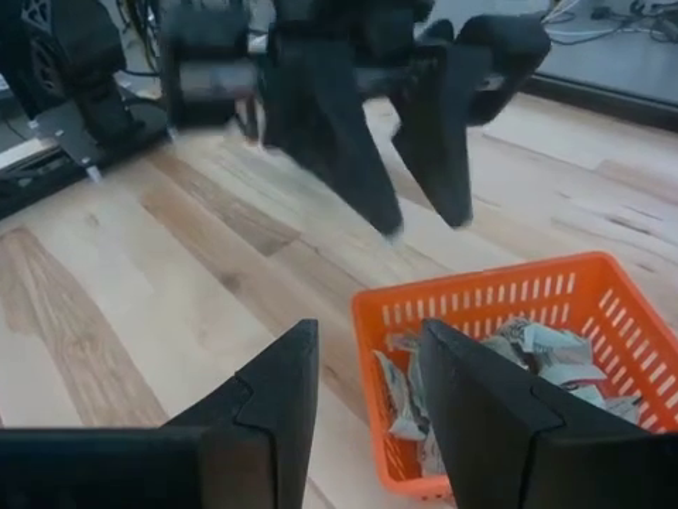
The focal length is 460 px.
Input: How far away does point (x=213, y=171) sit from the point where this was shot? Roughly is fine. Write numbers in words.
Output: Fifty centimetres
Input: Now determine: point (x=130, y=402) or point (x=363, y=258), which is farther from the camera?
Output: Point (x=363, y=258)
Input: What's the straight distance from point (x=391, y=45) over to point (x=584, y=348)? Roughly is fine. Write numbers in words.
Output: Eighteen centimetres
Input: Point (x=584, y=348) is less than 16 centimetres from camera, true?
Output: No
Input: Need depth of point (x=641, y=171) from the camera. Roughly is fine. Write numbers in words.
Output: Forty centimetres
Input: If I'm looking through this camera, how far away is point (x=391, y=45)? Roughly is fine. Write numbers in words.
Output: Twenty-one centimetres
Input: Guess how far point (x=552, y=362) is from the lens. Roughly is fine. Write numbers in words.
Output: Twenty-five centimetres
